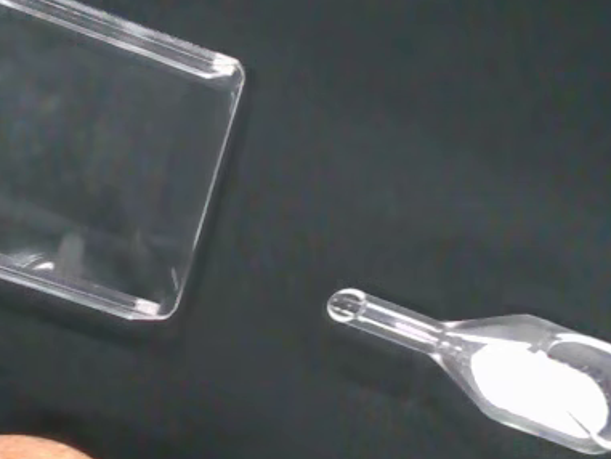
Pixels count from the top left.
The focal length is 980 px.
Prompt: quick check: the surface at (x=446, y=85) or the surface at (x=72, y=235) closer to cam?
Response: The surface at (x=72, y=235).

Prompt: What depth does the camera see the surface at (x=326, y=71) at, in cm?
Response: Approximately 35.0 centimeters.

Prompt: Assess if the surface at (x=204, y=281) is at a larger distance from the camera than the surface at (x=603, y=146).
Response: Nope.

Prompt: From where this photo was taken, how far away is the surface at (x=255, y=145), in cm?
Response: Approximately 33.2 centimeters.

